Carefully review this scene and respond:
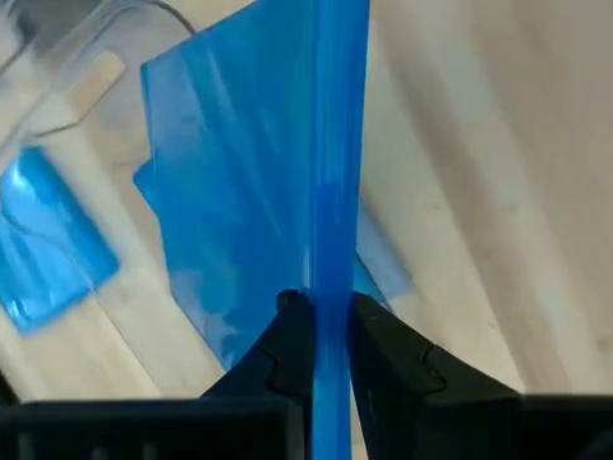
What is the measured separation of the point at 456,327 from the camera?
286mm

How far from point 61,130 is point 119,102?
67 mm

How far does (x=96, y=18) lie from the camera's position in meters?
0.288

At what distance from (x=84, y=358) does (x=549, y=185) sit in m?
0.439

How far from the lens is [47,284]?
1.292 ft

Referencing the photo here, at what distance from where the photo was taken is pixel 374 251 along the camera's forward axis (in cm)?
28.6

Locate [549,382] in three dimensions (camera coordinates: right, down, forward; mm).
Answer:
(161, 101, 279)

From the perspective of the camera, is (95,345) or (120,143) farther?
(95,345)

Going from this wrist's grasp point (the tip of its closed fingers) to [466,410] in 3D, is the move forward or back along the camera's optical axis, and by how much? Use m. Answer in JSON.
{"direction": "back", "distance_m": 0.063}

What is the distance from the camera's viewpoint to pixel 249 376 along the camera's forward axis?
0.064m

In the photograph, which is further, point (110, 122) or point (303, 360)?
point (110, 122)

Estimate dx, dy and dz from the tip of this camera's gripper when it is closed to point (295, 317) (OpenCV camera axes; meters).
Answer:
(-0.007, -0.001, -0.020)

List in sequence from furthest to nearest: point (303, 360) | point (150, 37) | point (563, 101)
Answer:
point (150, 37) → point (563, 101) → point (303, 360)

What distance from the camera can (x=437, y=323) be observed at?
289mm

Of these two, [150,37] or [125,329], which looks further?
[125,329]

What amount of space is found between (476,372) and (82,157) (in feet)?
1.152

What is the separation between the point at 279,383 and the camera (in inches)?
2.42

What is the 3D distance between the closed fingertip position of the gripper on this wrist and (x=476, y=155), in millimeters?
179

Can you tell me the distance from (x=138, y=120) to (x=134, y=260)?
0.394ft

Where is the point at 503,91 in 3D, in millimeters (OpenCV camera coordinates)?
(108, -76, 232)

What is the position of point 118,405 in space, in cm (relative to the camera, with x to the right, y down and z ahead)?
(-1.6, 1.5, 3.5)

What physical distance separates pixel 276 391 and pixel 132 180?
1.001 ft

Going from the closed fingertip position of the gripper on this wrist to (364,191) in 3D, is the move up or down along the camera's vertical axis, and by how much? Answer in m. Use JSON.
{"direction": "up", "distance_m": 0.046}

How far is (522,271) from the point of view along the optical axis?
0.857 feet

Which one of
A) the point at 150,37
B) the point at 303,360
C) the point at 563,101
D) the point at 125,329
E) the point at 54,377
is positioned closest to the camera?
the point at 303,360

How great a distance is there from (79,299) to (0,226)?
0.107 m

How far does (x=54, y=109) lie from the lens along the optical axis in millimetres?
325
